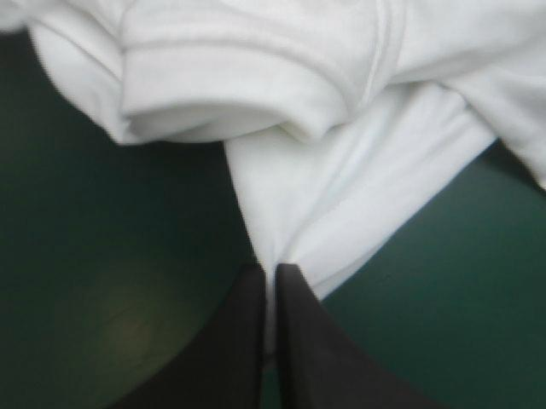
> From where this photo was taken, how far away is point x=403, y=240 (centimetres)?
Approximately 21.1 cm.
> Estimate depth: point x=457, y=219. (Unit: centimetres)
The camera is 21.2 cm from point x=457, y=219.
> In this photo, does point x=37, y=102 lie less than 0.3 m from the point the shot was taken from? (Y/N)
Y
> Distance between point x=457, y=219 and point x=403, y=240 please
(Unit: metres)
approx 0.029 m
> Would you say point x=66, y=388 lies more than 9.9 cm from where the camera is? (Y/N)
Y
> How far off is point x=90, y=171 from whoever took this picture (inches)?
Maybe 8.4 in.
